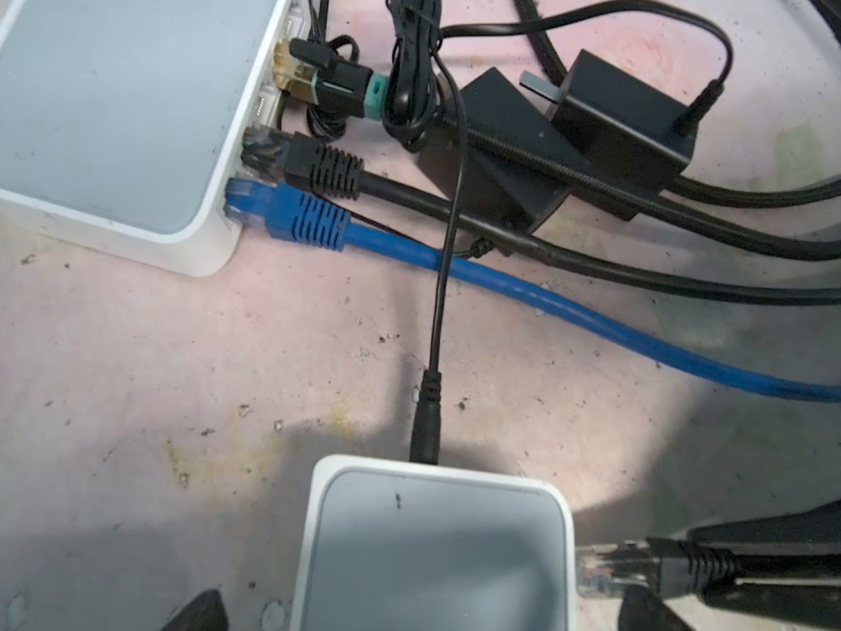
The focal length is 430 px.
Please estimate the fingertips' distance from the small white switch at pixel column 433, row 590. 1 centimetre
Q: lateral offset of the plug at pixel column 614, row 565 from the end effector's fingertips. 5 centimetres to the right
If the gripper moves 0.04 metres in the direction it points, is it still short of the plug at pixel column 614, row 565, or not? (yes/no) No
